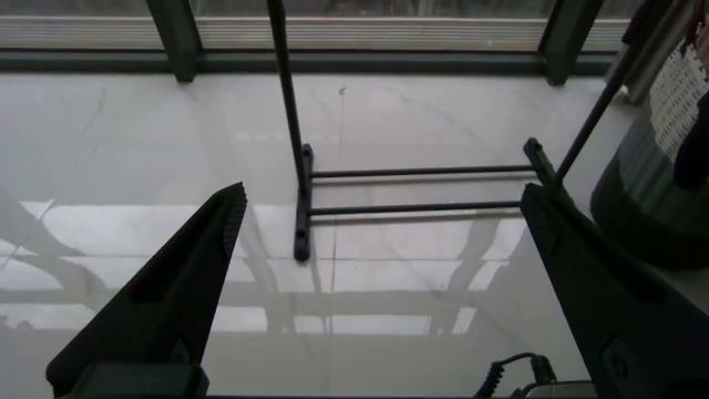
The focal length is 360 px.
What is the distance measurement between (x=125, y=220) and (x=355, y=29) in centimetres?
107.4

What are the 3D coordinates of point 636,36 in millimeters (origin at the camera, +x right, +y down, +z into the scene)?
(571, -321, 707)

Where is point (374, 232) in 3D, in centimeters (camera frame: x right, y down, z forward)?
(6.7, 8.9, 94.0)

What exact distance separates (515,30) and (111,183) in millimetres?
1554

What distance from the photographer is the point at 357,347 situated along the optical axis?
2.422 ft

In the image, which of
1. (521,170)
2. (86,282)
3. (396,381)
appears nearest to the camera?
(396,381)

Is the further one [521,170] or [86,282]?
[521,170]

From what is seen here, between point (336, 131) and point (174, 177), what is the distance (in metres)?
0.52

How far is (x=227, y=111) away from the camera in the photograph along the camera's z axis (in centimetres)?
129.3

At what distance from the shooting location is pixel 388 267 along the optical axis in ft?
2.85

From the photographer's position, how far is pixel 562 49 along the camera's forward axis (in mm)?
1351

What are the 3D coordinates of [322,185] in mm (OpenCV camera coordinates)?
(-77, -36, 1054)

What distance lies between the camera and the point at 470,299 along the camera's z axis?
2.670ft

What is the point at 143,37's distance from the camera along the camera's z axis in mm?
1447

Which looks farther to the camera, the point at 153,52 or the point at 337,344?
the point at 153,52

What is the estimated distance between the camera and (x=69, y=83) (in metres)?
1.40

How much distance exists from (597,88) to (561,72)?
171 millimetres

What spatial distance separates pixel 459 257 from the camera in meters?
0.89

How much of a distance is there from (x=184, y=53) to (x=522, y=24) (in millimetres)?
1324

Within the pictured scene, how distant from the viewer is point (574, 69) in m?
1.45

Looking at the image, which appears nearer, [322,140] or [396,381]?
[396,381]

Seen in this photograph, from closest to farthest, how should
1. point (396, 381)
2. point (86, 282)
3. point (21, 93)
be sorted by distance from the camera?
1. point (396, 381)
2. point (86, 282)
3. point (21, 93)

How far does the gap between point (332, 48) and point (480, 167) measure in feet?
2.67
